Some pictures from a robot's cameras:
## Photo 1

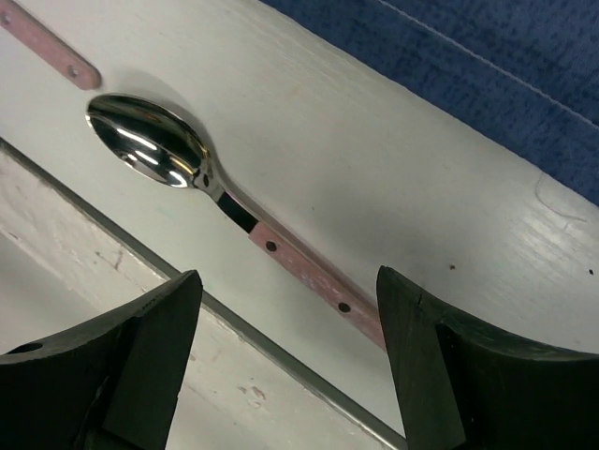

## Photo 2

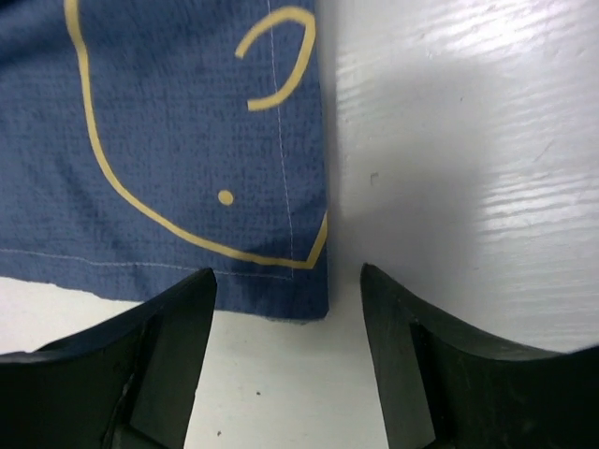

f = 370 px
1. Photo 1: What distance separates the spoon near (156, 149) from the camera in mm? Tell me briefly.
Looks like 171 mm.
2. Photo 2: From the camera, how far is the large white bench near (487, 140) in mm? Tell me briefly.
Roughly 121 mm.
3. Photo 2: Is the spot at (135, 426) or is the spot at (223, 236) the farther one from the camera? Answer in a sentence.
The spot at (223, 236) is the farther one.
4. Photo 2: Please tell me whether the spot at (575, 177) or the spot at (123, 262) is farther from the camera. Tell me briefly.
The spot at (123, 262).
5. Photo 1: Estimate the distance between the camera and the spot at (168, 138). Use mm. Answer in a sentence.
It's roughly 169 mm from the lens.
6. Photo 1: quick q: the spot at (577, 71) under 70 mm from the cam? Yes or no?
no
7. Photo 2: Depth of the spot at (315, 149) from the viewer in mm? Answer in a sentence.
The camera is 133 mm from the spot at (315, 149).
